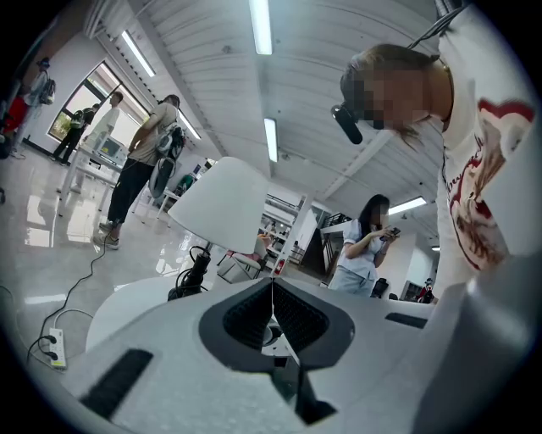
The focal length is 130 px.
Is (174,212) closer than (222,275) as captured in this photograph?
Yes

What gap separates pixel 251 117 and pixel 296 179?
7.554 ft

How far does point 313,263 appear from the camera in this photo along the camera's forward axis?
5.594 m

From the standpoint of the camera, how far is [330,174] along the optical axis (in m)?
2.994

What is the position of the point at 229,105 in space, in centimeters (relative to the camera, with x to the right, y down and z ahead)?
(-89.2, -236.2, 213.7)

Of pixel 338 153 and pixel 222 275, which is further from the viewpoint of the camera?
pixel 338 153

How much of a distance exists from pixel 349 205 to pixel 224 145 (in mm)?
4651

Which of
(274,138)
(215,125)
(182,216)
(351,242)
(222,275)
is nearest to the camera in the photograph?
(182,216)

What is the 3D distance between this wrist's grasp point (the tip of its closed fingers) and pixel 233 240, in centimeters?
13.6

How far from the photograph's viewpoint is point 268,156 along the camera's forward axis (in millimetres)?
3500

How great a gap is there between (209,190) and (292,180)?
4.262 meters

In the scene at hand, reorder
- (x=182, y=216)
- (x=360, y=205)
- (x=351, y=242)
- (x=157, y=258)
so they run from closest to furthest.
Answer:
(x=182, y=216), (x=351, y=242), (x=157, y=258), (x=360, y=205)

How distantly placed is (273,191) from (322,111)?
3.528 m

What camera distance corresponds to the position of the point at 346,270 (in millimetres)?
818

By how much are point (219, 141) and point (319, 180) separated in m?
3.456

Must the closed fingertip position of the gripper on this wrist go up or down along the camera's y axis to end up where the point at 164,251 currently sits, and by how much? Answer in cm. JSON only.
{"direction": "down", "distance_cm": 51.9}

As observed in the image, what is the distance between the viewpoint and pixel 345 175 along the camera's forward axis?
2508 mm

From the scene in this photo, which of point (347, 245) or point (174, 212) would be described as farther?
point (347, 245)

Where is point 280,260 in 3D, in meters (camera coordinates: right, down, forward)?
(0.254, 1.280, 3.597)

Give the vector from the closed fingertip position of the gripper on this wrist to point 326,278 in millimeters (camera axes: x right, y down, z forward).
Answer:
(2508, 2807, 5210)

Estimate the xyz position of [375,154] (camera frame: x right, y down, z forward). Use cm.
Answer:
(184.7, -110.7, 178.2)

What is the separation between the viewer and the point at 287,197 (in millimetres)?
4846

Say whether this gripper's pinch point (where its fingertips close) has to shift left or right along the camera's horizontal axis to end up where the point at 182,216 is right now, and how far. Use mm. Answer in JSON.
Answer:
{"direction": "left", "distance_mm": 158}

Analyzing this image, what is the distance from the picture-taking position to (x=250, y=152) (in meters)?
3.675

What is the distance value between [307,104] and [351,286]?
94.29 inches

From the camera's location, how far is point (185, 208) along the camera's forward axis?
0.642 ft

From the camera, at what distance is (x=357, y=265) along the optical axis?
79.0 centimetres
